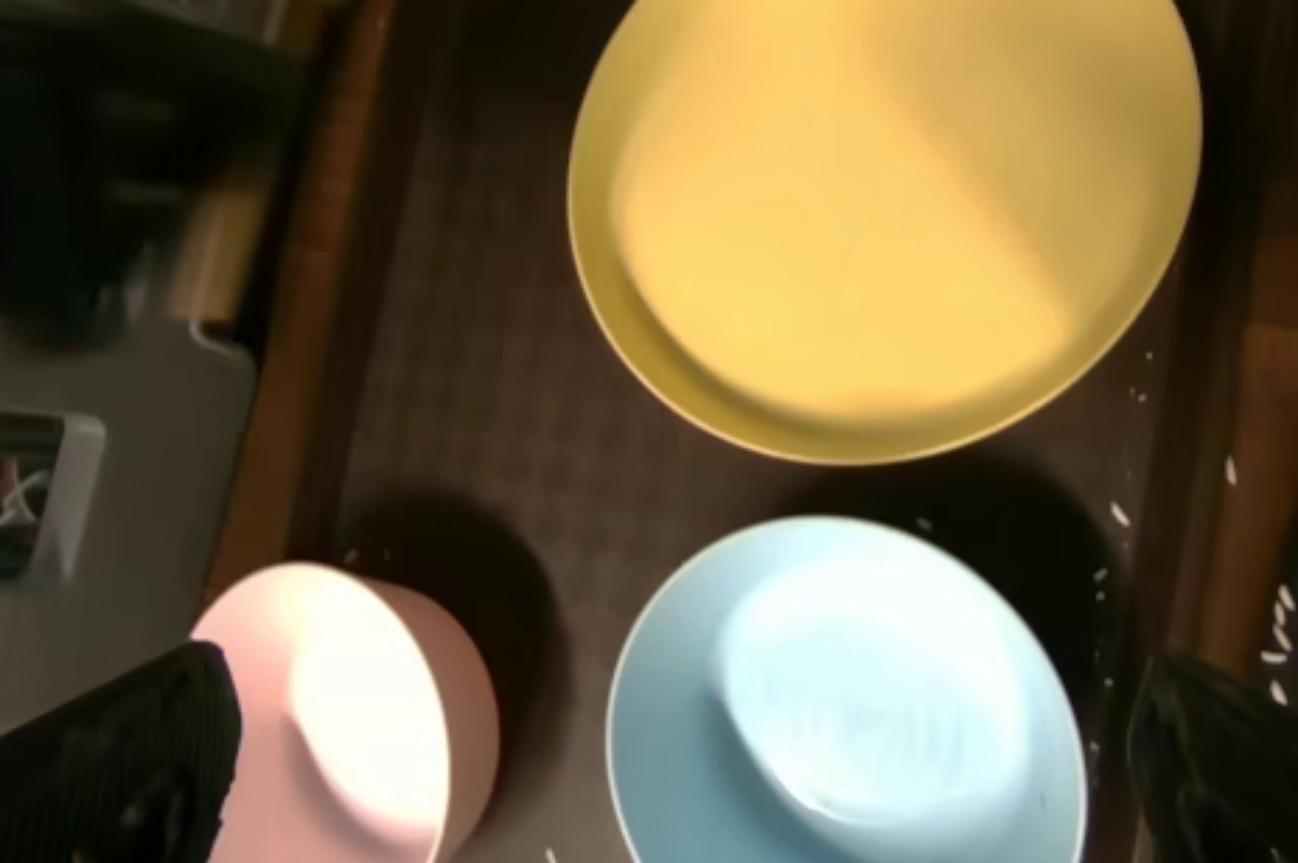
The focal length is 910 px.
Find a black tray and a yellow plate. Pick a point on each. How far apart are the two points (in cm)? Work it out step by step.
Black tray: at (534, 494), depth ≈ 31.9 cm
Yellow plate: at (884, 161), depth ≈ 28.2 cm
Gap in the image plane ≈ 15.7 cm
Depth gap = 31.9 - 28.2 = 3.7 cm
Distance = √(gap in the image plane² + depth gap²) = √(15.7² + 3.7²) = 16.1 cm
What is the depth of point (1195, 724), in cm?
8.4
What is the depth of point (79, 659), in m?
0.338
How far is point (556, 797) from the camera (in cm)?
30.1
